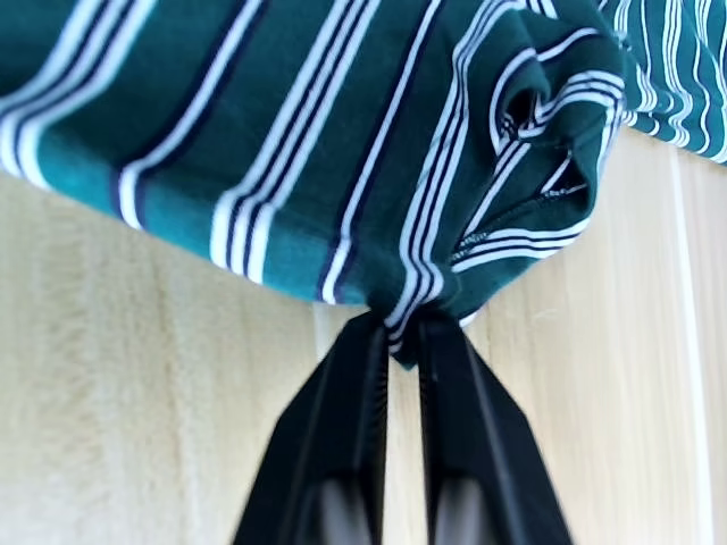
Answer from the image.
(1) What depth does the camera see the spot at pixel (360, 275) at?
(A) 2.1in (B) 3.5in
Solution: (B) 3.5in
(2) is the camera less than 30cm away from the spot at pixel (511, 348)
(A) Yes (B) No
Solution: (A) Yes
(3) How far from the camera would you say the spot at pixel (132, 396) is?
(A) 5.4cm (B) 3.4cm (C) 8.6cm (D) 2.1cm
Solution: (C) 8.6cm
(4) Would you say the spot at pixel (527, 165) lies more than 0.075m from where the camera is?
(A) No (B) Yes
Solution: (B) Yes
